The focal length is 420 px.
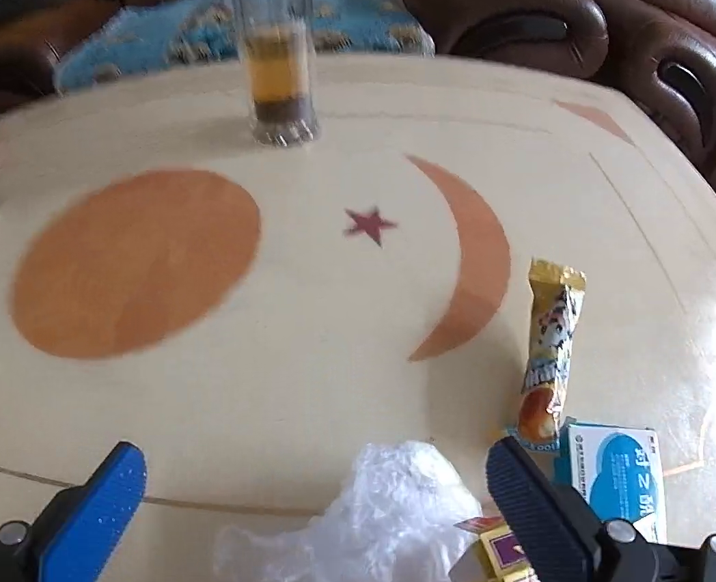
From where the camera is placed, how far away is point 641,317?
0.25m

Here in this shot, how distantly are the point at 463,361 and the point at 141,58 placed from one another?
3.346 ft

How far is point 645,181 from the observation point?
367 millimetres

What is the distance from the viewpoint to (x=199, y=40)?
2.652 feet

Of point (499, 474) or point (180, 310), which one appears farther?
point (180, 310)

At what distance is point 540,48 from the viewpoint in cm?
82.3

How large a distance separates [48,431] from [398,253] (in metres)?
0.24

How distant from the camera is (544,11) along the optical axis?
2.482ft

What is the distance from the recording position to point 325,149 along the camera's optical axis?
0.35 metres

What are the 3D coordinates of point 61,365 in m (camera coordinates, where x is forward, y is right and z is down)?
(0.210, -0.183, 0.043)

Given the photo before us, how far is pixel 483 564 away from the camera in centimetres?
10.6

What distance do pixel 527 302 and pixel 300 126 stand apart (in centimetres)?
24.2

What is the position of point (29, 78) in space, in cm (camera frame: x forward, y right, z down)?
(80.3, -89.9, -64.1)

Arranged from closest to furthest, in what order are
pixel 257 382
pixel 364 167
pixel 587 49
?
pixel 257 382 → pixel 364 167 → pixel 587 49

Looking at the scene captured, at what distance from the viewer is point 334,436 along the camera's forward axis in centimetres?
19.4

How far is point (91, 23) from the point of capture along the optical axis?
36.62 inches

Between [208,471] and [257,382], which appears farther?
[257,382]

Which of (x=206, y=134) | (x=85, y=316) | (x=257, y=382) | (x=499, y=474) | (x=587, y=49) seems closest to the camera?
(x=499, y=474)

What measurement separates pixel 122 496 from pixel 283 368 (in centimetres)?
13.3

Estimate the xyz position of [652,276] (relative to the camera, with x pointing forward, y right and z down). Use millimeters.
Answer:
(276, 236, -17)

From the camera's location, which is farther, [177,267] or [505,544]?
[177,267]

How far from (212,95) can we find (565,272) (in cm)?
42.2

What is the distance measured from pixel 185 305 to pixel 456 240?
18.4 centimetres
